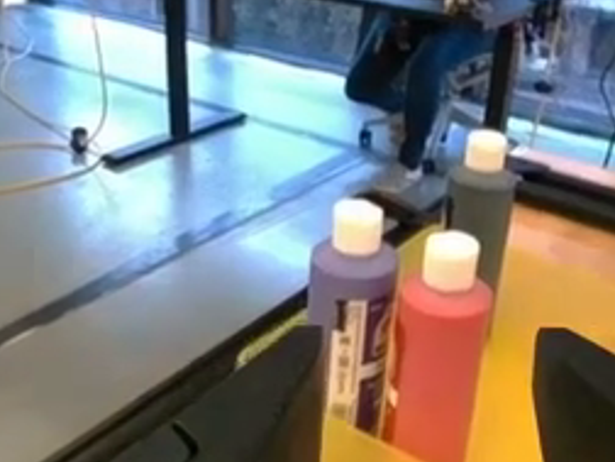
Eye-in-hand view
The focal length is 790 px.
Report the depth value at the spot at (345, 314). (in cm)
around 43 centimetres
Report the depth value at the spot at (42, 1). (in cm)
around 513 centimetres
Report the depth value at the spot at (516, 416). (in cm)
around 53 centimetres
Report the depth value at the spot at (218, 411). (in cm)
around 8 centimetres
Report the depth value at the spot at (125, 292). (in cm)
around 224 centimetres
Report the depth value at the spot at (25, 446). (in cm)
around 169 centimetres
